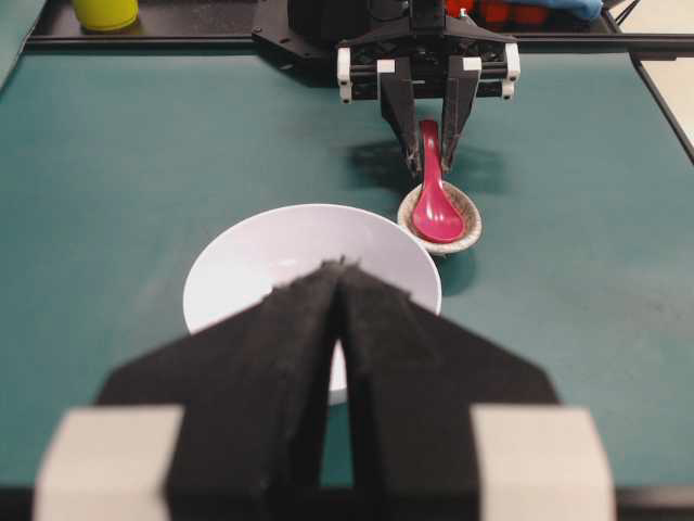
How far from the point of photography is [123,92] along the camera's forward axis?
696 mm

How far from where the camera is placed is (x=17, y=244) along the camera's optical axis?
0.532 meters

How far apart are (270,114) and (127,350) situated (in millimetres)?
293

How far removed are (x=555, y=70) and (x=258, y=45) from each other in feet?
1.037

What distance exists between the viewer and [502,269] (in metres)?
0.504

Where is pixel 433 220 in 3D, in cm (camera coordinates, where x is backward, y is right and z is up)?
(-49.1, 7.0, 2.5)

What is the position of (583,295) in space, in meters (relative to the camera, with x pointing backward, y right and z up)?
(-0.484, 0.175, -0.028)

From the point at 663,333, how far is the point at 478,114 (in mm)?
284

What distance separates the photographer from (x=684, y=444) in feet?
1.305

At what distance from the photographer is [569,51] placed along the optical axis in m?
0.744

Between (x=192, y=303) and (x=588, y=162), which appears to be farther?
(x=588, y=162)

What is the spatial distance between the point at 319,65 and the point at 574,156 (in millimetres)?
268

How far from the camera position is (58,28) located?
2.642 ft

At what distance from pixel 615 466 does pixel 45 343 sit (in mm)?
365

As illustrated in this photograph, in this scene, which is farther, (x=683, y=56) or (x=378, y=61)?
(x=683, y=56)

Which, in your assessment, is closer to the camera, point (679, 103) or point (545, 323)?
point (545, 323)

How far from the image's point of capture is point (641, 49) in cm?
74.8

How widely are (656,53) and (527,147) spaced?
25.3 cm

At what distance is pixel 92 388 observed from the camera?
1.425ft

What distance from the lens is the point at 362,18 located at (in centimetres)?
67.3

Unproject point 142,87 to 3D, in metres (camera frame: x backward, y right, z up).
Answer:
(-0.703, -0.196, 0.172)
